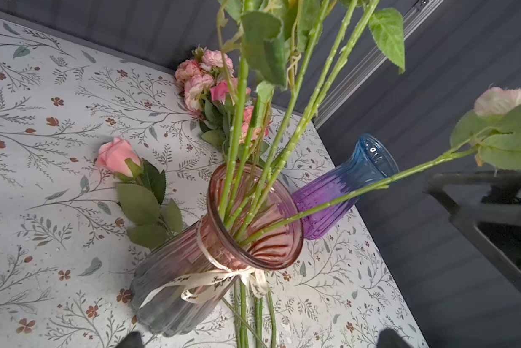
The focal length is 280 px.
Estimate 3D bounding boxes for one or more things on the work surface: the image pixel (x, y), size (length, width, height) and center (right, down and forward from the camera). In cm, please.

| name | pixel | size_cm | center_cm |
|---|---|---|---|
| pink rose | [112, 156] | [4.8, 3.4, 4.8] | [-20.6, -1.4, 40.6] |

